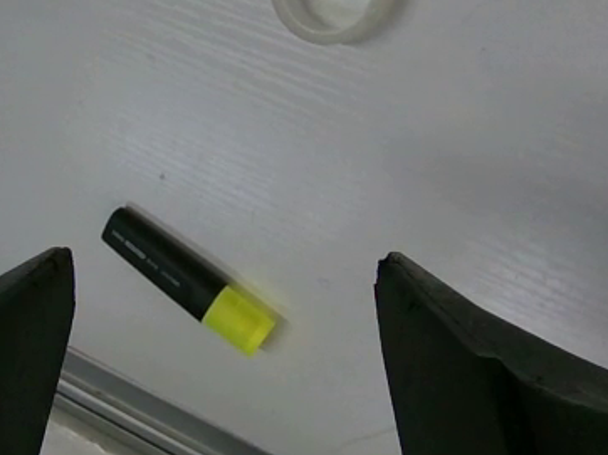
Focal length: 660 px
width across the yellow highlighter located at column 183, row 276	1 in
